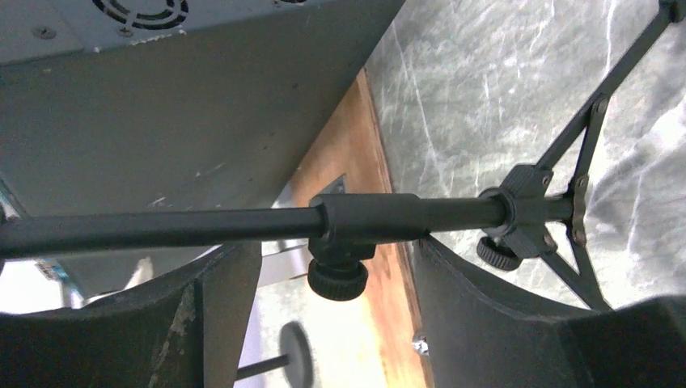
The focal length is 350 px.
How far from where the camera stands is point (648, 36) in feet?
0.500

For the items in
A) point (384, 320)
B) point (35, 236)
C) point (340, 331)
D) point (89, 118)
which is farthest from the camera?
point (340, 331)

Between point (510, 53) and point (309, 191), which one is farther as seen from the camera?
point (309, 191)

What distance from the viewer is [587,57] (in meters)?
0.188

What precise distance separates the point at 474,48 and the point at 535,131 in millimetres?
79

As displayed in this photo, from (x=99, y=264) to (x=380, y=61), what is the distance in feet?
1.006

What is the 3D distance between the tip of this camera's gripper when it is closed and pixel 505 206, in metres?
0.078

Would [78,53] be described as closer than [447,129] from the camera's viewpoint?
Yes

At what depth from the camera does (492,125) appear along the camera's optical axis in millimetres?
242

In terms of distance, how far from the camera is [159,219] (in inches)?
4.04

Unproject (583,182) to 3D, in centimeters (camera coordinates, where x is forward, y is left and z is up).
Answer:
(16.7, -11.3, 0.5)

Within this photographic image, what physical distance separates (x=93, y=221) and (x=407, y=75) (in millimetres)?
275

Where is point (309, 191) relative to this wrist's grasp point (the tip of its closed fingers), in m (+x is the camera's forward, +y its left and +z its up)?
(0.325, 0.048, 0.019)

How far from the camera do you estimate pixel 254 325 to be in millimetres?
803

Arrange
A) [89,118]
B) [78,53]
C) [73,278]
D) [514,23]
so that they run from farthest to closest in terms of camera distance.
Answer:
[73,278]
[514,23]
[89,118]
[78,53]

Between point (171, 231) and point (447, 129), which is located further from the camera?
point (447, 129)

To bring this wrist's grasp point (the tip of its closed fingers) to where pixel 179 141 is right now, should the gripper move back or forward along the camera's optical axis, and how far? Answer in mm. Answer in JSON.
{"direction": "forward", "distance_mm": 74}

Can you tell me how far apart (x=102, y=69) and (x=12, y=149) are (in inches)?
1.94

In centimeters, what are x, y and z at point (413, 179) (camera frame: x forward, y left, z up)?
(31.3, -5.7, 1.2)

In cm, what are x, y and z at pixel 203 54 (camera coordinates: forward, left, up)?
(17.2, 7.2, 6.8)

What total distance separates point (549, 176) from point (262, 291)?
0.679m

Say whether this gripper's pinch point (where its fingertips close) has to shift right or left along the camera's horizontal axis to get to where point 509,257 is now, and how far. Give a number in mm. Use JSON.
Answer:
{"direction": "right", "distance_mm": 82}

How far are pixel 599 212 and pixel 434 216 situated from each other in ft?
0.372

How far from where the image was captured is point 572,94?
19.6 centimetres

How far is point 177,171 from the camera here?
255mm

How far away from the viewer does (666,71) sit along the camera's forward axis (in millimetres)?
161

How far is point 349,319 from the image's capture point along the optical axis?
0.398 m
